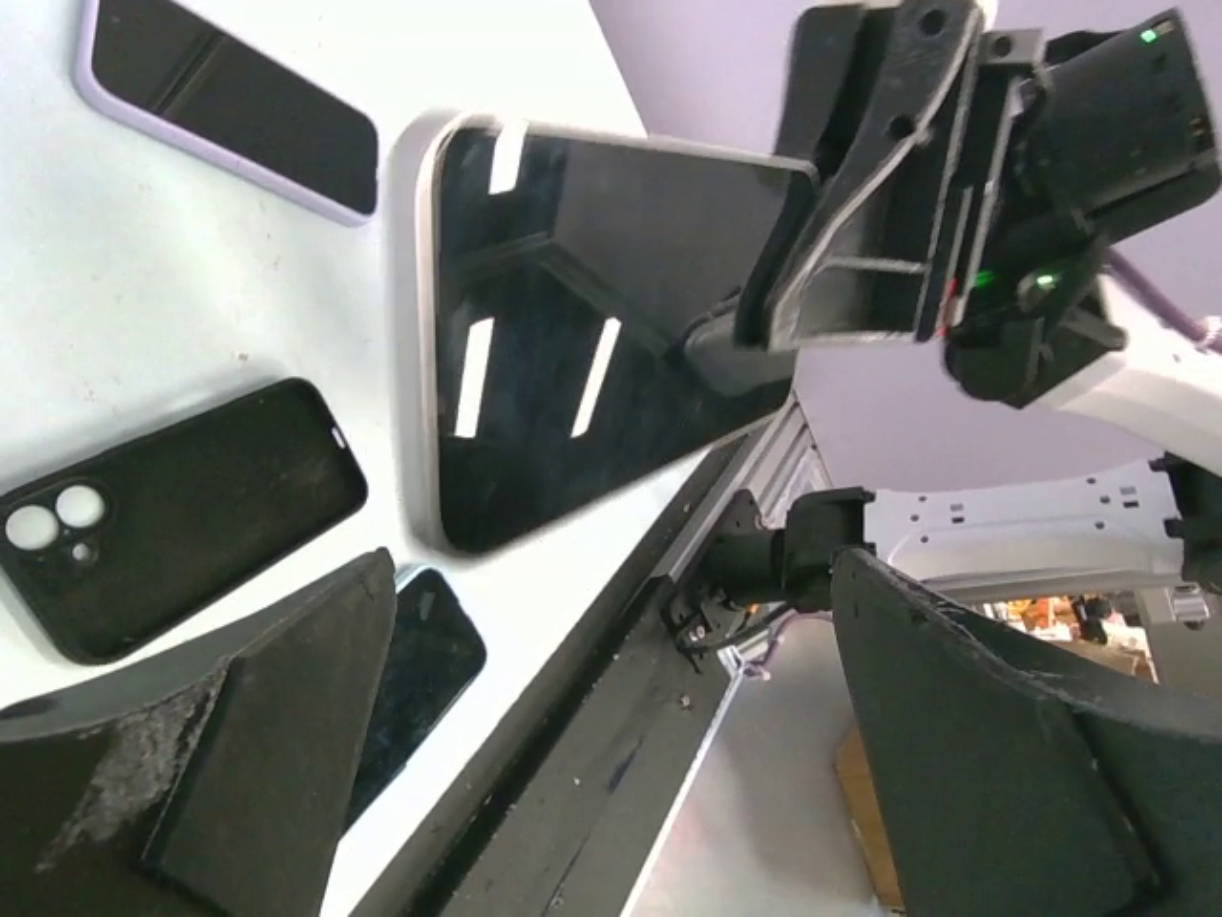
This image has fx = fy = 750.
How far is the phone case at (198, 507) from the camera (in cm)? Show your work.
True size: about 15.2 cm
Opposite edges: (22, 596), (343, 436)
Apparent size = sqrt((343 - 22)^2 + (596 - 436)^2) = 359 px
Depth = focal length * true size / apparent size = 750 * 15.2 / 359 = 31.8 cm
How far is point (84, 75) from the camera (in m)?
0.325
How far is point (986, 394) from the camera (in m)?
0.347
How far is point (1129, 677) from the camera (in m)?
0.082
